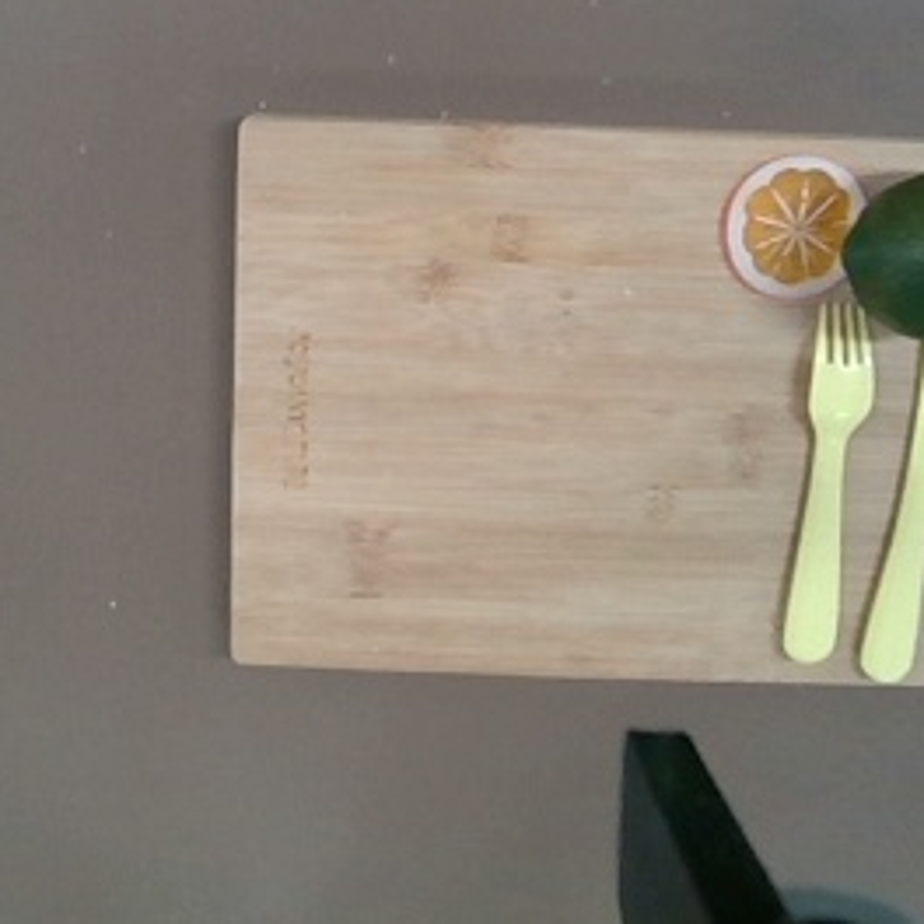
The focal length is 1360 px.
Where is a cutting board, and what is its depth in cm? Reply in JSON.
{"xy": [519, 460], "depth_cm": 56.6}
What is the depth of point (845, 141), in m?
0.535
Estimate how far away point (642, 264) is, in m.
0.545
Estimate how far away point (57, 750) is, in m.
0.616
